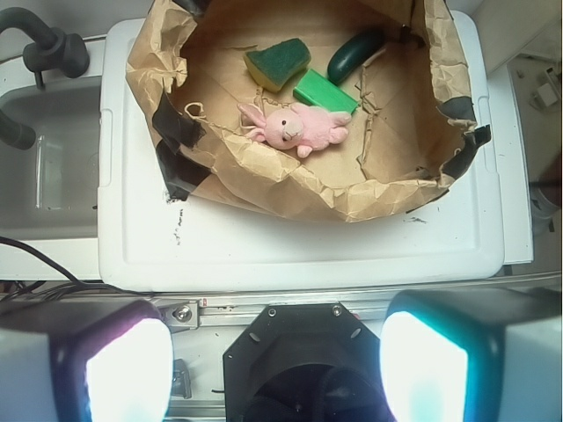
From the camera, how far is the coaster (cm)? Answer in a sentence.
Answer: This photo doesn't show any coaster.
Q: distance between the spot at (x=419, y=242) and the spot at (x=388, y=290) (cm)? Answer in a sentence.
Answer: The real-world distance between the spot at (x=419, y=242) and the spot at (x=388, y=290) is approximately 5.9 centimetres.
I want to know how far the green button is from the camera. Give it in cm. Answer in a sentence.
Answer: I don't see any green button in this image.
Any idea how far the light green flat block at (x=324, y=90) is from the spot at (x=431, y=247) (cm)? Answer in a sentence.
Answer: The real-world distance between the light green flat block at (x=324, y=90) and the spot at (x=431, y=247) is approximately 19.5 centimetres.
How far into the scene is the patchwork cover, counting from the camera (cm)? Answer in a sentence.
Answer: No patchwork cover in view, so I can't say.
